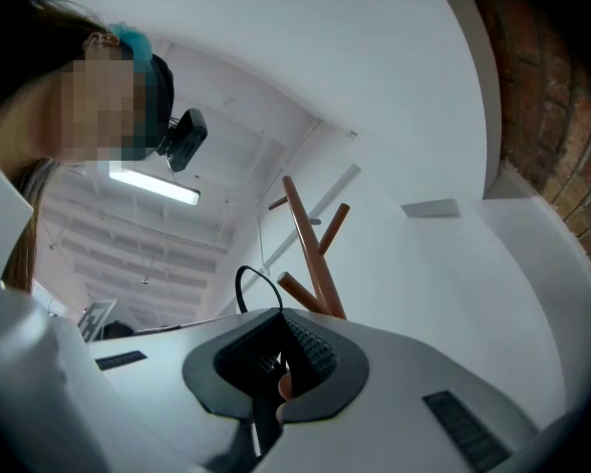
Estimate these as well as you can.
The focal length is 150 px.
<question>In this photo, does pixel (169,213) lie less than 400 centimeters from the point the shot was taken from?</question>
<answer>Yep</answer>
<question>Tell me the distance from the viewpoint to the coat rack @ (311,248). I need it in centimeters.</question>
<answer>Around 25 centimeters</answer>
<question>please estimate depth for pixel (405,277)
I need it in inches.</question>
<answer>Around 22 inches</answer>
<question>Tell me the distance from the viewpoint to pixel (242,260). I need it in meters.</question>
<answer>Around 2.06 meters</answer>
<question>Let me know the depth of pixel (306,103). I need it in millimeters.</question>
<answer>Around 1112 millimeters</answer>
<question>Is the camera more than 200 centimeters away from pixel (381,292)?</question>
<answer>Nope</answer>
